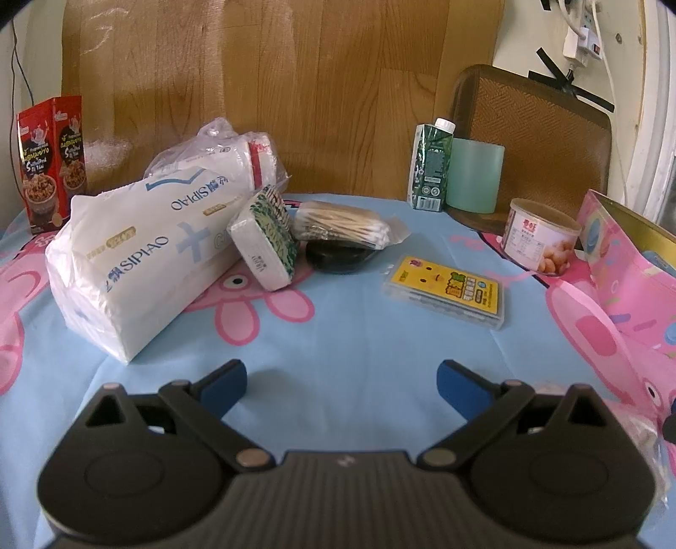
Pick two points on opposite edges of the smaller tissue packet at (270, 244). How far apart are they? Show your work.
True size ≈ 6.2 cm
Edge pixels: (248, 202), (290, 282)
Apparent size = √((290 - 248)² + (282 - 202)²) = 90 px
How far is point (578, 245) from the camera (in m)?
0.35
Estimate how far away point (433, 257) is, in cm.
28.1
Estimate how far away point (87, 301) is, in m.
0.12
